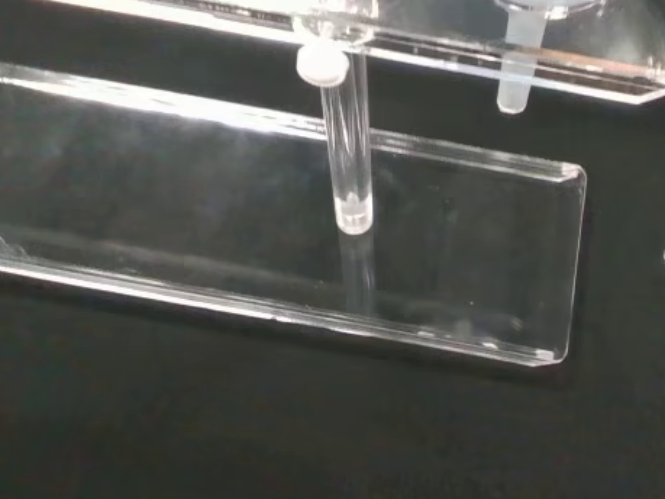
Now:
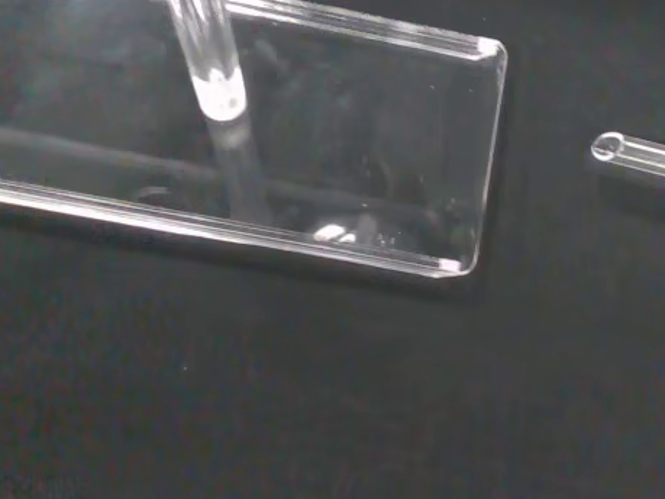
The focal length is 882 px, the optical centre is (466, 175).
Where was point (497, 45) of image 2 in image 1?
[578, 169]
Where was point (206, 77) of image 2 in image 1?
[345, 199]
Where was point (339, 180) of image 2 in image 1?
[449, 283]
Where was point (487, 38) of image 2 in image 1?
[569, 163]
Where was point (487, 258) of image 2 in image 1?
[576, 349]
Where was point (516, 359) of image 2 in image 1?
[605, 437]
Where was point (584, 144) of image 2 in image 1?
[657, 250]
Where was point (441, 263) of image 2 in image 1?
[537, 353]
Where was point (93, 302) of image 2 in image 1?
[252, 385]
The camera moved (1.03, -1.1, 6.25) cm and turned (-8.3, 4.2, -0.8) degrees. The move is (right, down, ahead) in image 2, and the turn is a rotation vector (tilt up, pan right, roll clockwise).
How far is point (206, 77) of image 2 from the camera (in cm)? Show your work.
Same point in image 1: (345, 199)
Lens distortion: small
Without the rotation = (345, 199) rotated by (8.3, -4.2, 0.8) degrees = (278, 68)
Parallax in x = 278 - 206 = 72 px
Pixels from centre = 278 - 466 = -188 px
Depth = (focal length * move right - pixels from centre * move ahead) / parallax = (882 * 1.03 - (-188) * 6.25) / 72 = (908.46 - (-1175)) / 72 = 2083.46 / 72 = 28.9 cm
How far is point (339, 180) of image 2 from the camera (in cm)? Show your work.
Same point in image 1: (449, 283)
Lens distortion: small
Without the rotation = (449, 283) rotated by (8.3, -4.2, 0.8) degrees = (384, 154)
Parallax in x = 384 - 339 = 45 px
Pixels from centre = 384 - 466 = -82 px
Depth = (focal length * move right - pixels from centre * move ahead) / parallax = (882 * 1.03 - (-82) * 6.25) / 45 = (908.46 - (-512.5)) / 45 = 1420.96 / 45 = 31.6 cm
